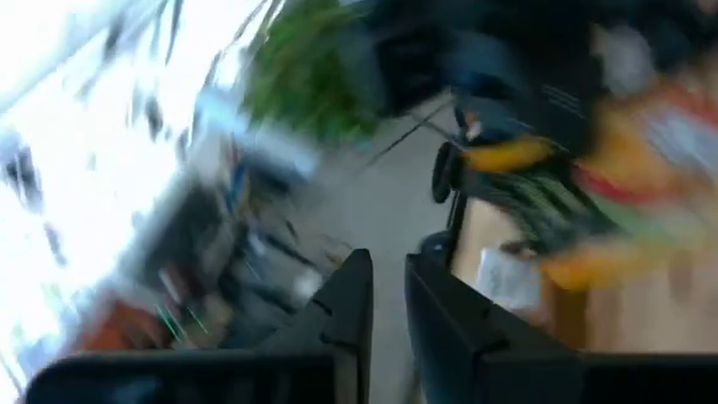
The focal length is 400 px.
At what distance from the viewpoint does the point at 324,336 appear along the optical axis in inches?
2.45

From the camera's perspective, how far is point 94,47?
241.4 cm

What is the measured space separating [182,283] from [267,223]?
989mm

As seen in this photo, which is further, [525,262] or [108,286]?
[108,286]

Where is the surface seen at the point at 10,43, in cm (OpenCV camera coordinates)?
(-186.6, -84.7, 209.2)

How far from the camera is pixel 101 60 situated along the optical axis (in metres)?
2.461

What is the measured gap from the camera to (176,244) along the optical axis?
3.006 metres

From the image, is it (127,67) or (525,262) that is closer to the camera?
(525,262)

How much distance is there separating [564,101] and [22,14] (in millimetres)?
2880

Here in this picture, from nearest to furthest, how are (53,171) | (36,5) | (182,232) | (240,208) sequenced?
1. (36,5)
2. (53,171)
3. (182,232)
4. (240,208)

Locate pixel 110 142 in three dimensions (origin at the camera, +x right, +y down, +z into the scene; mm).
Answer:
(-1630, -391, 2577)

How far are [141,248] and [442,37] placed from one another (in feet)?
10.161

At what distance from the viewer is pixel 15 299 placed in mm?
2315

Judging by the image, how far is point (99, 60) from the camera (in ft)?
8.037

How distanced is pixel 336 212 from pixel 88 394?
447.6 cm

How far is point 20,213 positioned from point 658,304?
3015 millimetres

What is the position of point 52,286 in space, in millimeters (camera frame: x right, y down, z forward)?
(-1919, 528, 2456)

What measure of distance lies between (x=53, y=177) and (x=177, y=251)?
94.2cm

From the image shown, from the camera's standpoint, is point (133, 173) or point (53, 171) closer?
point (53, 171)

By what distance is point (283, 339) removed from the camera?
0.201ft

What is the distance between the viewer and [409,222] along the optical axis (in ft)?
9.767

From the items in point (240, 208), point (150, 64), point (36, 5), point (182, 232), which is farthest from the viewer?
point (240, 208)

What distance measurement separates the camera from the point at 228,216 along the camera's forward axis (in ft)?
11.050
